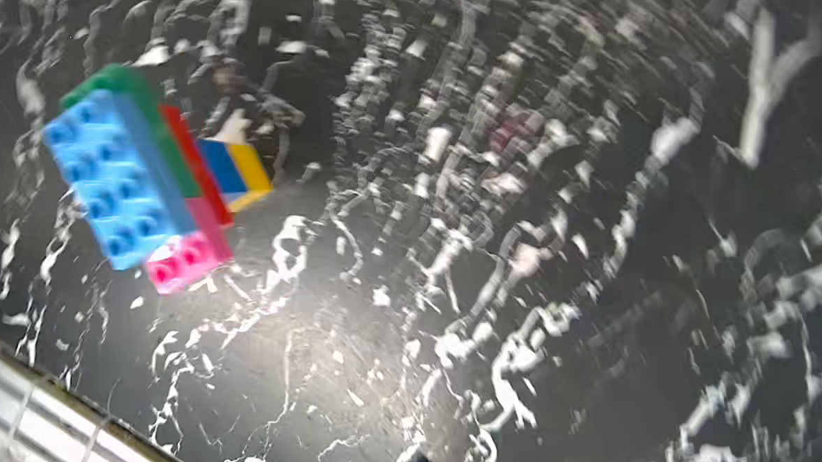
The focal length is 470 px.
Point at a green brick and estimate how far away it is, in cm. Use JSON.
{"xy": [117, 79], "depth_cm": 20.8}
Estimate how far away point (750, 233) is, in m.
0.29
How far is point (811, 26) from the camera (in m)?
0.27
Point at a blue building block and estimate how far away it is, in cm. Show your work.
Position in the image: (98, 137)
Endpoints: (78, 197), (159, 155)
Size in the image = √((159 - 78)² + (197 - 155)²) = 91 px
Physical size ≈ 3.6 cm
Depth = focal length · physical size / size in the image = 470 · 3.6 / 91 = 18.6 cm
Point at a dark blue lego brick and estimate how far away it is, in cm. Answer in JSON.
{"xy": [223, 169], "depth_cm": 26.4}
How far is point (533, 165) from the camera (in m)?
0.30
